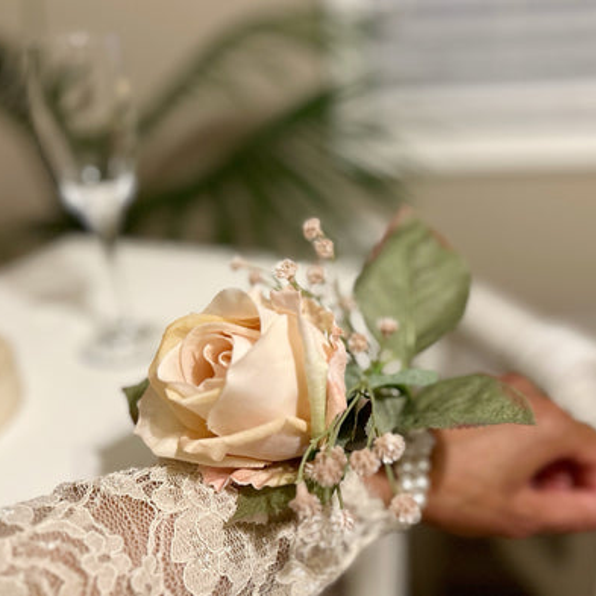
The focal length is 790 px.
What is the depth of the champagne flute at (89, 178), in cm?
65.5
